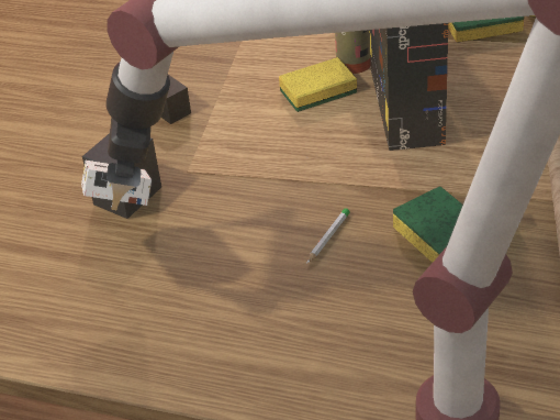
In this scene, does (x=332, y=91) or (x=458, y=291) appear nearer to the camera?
(x=458, y=291)

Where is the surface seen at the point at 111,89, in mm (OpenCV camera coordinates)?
(-160, -114, 1129)

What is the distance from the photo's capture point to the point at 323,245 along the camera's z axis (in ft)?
4.326

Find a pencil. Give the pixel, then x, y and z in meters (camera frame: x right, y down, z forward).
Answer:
(328, 234), at (0.055, 0.028, 1.328)

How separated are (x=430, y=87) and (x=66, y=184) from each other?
1.486 feet

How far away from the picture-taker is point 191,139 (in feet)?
4.894

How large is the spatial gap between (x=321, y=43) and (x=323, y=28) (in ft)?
2.378

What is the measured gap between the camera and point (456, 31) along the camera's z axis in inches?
62.78

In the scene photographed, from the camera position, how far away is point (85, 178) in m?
1.226

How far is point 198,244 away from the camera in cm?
134.3

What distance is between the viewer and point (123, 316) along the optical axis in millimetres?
1267

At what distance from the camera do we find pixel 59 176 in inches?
57.29

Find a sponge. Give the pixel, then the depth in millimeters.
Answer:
(317, 84), 1516 millimeters

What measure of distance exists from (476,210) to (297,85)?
2.097 feet

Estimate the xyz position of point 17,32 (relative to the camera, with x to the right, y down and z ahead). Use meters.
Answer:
(-0.379, -0.255, 1.712)

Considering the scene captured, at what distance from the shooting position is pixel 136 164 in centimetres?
136.4

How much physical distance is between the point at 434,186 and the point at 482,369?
14.50 inches
